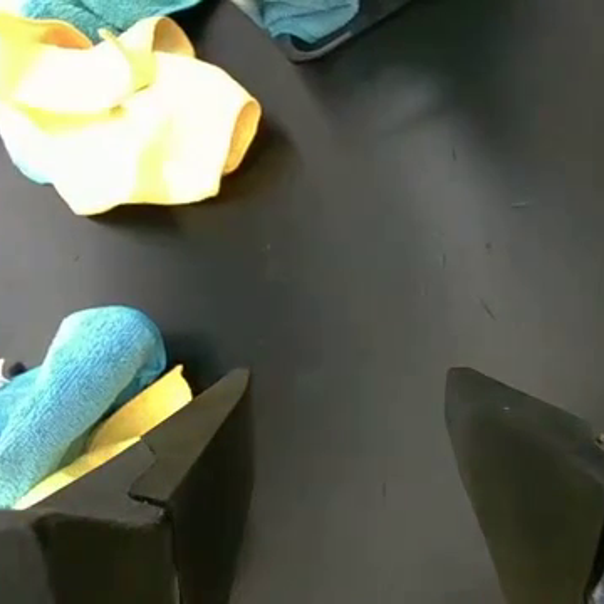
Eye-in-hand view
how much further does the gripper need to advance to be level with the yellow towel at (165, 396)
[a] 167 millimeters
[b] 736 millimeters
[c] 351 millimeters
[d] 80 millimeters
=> [a]
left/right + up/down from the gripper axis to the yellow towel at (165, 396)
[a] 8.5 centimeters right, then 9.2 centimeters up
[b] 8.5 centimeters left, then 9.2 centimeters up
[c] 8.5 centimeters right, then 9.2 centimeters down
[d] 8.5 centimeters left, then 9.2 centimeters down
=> [d]
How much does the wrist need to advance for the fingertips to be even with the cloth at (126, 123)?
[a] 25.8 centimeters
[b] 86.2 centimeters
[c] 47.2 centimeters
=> [a]
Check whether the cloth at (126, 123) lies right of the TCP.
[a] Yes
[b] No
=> [b]
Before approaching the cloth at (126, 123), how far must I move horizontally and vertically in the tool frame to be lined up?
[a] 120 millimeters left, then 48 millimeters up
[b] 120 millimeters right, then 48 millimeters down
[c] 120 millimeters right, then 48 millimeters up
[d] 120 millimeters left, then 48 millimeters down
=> [a]
